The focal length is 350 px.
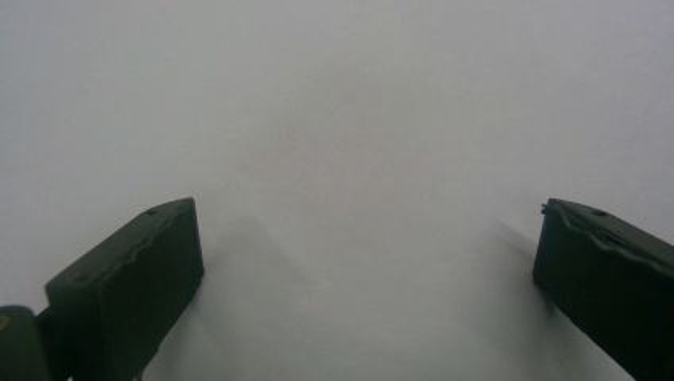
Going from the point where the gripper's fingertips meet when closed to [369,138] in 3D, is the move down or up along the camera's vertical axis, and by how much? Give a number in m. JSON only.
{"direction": "up", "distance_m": 0.024}

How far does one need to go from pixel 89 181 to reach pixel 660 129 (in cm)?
19.4

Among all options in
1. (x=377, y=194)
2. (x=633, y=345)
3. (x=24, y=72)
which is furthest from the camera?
(x=24, y=72)

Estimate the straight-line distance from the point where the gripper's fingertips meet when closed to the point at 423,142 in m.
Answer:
0.031

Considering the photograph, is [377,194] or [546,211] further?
[377,194]

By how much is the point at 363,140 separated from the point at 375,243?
0.120 ft

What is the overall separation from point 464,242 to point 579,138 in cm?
5.9

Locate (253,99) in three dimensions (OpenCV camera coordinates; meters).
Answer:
(-0.030, -0.033, 0.126)

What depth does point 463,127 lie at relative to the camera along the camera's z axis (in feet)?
0.394

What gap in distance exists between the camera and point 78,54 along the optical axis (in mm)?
137

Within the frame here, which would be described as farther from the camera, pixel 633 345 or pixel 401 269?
pixel 401 269

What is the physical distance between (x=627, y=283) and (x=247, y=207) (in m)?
0.092

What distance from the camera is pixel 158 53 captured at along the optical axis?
138 mm

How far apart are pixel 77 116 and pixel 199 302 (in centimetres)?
8.5

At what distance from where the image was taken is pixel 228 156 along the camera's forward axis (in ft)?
0.377

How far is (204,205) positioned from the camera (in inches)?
4.22

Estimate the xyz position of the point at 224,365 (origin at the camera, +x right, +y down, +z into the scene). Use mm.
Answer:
(-28, 44, 87)

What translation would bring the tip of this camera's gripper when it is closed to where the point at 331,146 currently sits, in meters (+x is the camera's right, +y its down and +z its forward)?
(-0.011, -0.021, 0.004)

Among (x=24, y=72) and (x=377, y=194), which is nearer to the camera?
(x=377, y=194)

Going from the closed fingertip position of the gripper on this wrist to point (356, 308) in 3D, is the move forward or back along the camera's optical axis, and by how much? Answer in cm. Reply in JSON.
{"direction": "back", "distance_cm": 2.0}

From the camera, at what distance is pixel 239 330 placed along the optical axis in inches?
3.55

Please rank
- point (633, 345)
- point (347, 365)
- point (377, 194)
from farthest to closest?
point (377, 194), point (347, 365), point (633, 345)

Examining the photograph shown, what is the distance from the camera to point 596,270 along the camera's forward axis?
0.067 m

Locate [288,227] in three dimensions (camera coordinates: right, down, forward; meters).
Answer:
(-0.014, 0.011, 0.103)

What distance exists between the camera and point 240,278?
97 mm

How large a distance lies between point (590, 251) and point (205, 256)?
0.094m

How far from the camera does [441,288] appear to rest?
0.095m
